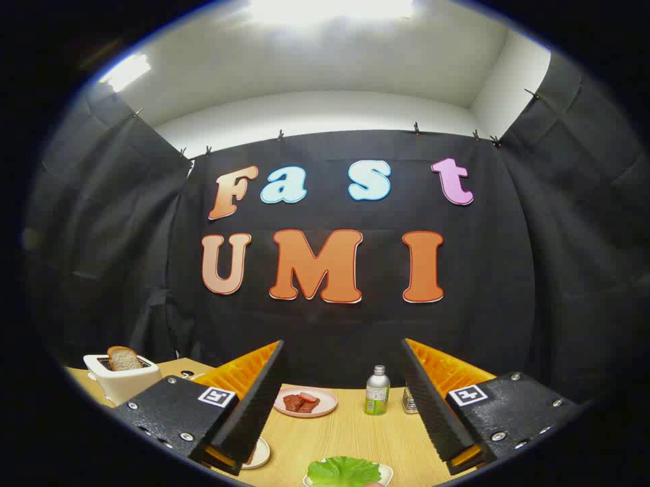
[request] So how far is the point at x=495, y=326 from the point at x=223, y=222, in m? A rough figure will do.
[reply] 1.37 m
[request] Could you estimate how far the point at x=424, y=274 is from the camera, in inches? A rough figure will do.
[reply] 31 in
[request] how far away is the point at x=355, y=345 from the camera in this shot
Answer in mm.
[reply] 734 mm
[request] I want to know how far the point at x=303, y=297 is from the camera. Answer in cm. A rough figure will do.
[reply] 84 cm
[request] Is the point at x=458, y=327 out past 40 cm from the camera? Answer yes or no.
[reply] yes
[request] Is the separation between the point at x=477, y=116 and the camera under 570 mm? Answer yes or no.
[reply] no
